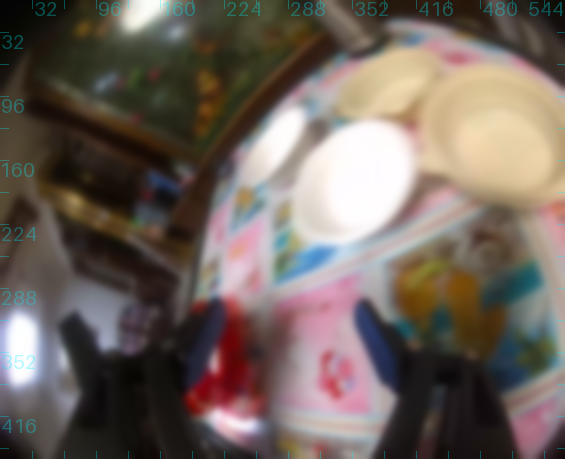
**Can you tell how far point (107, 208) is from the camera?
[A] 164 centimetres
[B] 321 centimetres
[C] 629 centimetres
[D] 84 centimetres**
[A]

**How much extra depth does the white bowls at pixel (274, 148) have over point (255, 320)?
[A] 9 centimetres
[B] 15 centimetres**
[A]

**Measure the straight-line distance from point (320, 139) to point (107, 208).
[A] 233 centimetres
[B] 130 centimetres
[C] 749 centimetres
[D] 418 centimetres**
[A]

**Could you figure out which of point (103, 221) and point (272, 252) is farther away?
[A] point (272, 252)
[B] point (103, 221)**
[B]

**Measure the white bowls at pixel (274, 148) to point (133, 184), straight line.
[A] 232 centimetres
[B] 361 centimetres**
[A]

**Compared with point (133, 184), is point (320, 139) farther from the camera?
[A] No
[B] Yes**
[A]

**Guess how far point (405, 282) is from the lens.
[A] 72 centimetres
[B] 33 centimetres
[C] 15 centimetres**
[C]

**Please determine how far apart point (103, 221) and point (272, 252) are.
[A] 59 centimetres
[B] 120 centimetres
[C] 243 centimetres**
[C]

